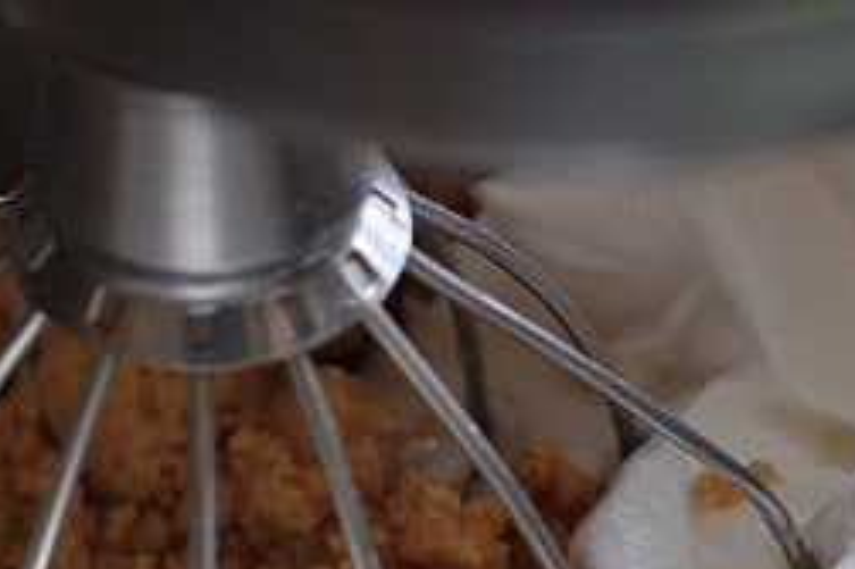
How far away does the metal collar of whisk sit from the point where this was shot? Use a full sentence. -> The camera sees the metal collar of whisk at a depth of 0.459 meters.
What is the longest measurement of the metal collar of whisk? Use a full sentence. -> End to end, the metal collar of whisk spans about 0.041 meters.
